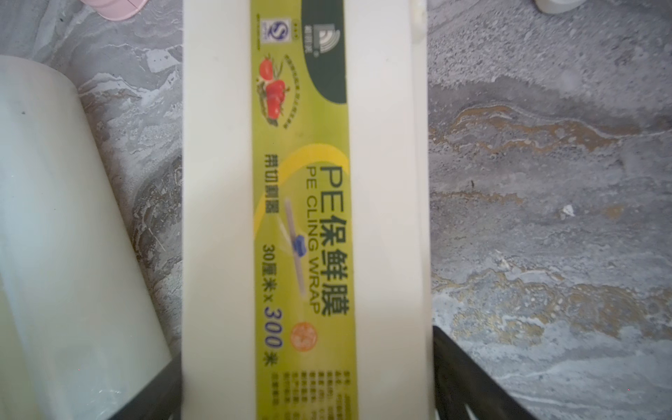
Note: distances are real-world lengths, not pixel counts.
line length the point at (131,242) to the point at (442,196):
27cm
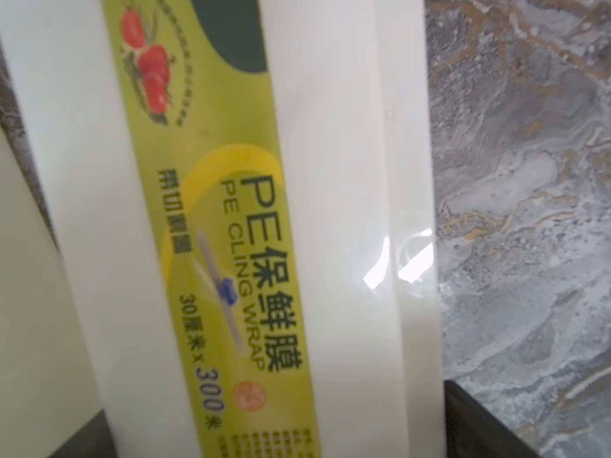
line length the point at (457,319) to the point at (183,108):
12cm
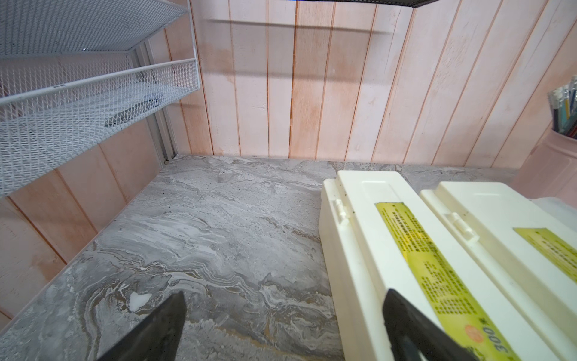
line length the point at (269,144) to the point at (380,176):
30cm
